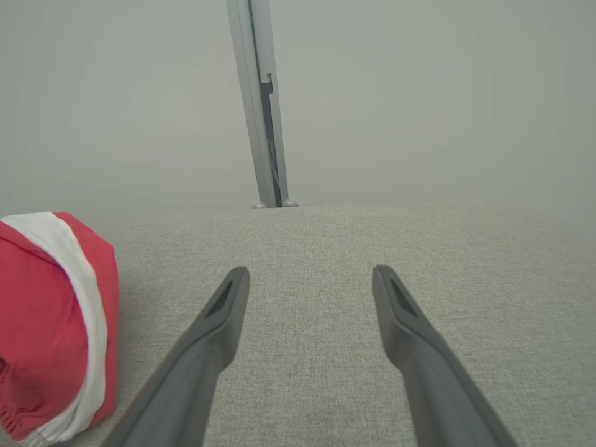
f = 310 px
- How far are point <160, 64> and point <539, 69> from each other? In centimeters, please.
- roughly 71.8 centimeters
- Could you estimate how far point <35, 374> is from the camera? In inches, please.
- roughly 5.5 inches
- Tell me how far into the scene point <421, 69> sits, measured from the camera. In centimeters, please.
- roughly 58.8 centimeters
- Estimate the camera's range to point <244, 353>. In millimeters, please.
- roughly 198 millimeters
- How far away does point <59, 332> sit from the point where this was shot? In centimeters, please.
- roughly 15.6 centimeters
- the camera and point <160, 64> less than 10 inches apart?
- no
